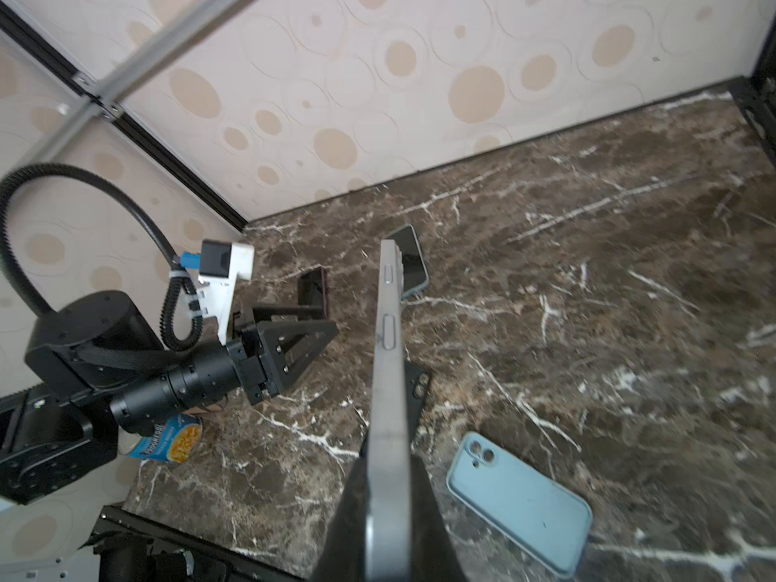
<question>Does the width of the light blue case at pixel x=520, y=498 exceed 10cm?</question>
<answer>No</answer>
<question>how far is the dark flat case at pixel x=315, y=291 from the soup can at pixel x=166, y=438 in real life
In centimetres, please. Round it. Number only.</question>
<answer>37</answer>
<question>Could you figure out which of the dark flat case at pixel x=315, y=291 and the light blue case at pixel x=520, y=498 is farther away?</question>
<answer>dark flat case</answer>
